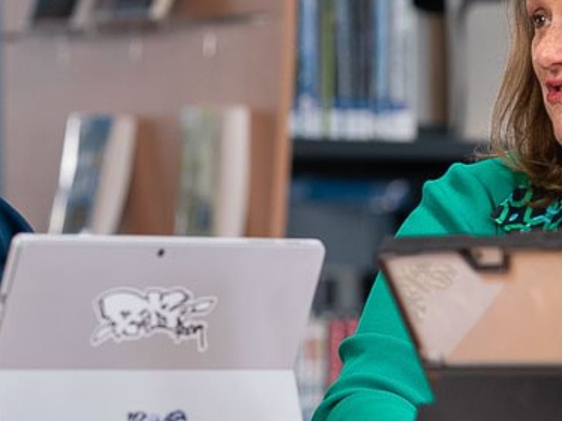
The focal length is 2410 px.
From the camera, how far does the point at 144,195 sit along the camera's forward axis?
4.33 m

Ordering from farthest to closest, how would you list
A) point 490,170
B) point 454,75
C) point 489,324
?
point 454,75
point 490,170
point 489,324

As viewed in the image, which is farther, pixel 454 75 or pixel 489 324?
pixel 454 75

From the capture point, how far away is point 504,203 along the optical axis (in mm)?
2303

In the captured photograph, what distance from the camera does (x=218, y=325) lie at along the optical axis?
66.4 inches

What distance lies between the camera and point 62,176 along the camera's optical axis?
4436 mm

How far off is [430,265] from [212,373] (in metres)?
0.21

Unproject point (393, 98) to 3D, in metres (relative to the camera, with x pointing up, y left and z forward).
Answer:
(0.20, -0.20, 4.37)

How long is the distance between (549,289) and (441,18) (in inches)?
120

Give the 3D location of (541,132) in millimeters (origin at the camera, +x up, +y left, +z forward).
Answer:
(76, -253, 2331)

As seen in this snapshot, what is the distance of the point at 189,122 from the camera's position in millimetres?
4248

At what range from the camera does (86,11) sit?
431 centimetres

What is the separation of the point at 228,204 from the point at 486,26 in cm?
63

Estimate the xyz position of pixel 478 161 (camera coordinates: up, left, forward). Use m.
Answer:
(0.05, -0.20, 2.37)

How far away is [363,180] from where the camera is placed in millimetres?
4675

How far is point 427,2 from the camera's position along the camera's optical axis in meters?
4.64

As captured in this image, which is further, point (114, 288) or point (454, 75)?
point (454, 75)

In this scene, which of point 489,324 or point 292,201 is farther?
point 292,201

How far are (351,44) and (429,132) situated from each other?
10.5 inches

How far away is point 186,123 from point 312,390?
20.9 inches

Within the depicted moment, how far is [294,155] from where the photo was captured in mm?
4342

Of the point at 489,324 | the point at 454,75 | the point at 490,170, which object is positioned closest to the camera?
the point at 489,324

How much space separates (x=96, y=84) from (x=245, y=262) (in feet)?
9.21
